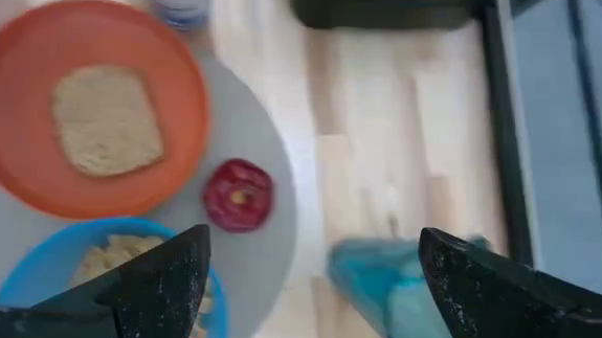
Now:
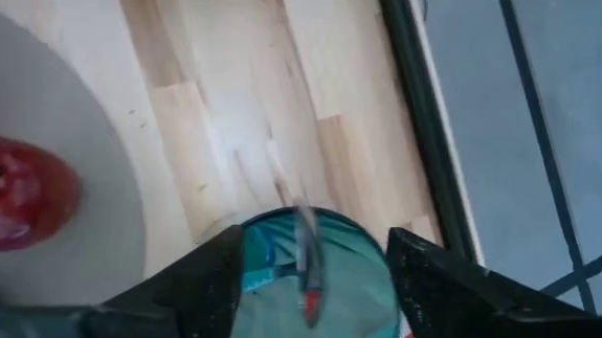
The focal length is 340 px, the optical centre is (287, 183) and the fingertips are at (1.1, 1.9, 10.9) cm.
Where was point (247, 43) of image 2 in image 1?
[386, 112]
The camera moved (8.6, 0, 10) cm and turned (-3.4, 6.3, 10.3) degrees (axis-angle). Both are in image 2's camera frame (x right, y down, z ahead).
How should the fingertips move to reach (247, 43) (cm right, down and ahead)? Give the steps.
Same point in image 1: (386, 112)
Lens distortion: small
Corrected for the turn = (386, 112) rotated by (3.4, -6.3, -10.3) degrees = (332, 79)
Parallax in x = 332 - 247 = 85 px
Pixels from centre = 332 - 287 = 45 px
Depth = (focal length * move right - pixels from centre * move ahead) / parallax = (340 * 8.6 - 45 * 10) / 85 = (2924 - 450) / 85 = 2474 / 85 = 29.1 cm
Right of the camera = (x - centre x) * depth / focal length = (247 - 287) * 29.1 / 340 = -3.4 cm
Down from the camera = (y - centre y) * depth / focal length = (43 - 183) * 29.1 / 340 = -12.0 cm
From the fingertips = (right, down, depth) - fingertips = (-3.4, -12.0, 29.1) - (1.1, 1.9, 10.9) = (-4.5, -13.9, 18.2) cm
Between the fingers? no
